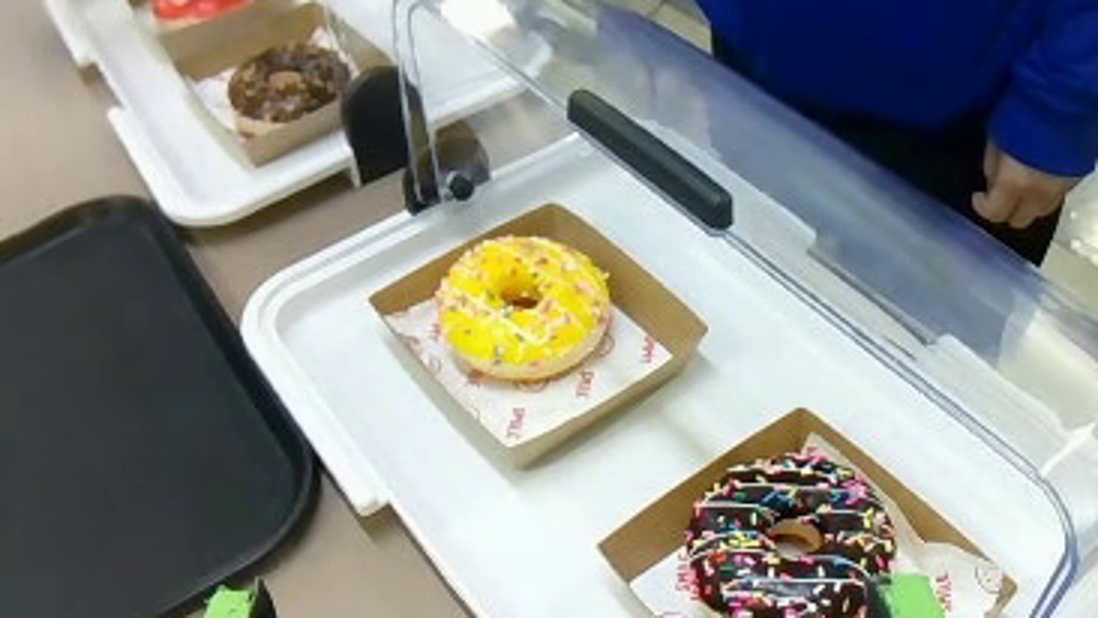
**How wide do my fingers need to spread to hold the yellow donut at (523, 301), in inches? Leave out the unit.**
3.6

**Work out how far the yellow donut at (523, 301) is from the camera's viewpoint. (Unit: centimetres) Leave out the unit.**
59.6

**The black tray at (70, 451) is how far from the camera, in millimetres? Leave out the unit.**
552

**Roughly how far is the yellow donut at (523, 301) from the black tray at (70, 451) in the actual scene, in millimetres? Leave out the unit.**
276

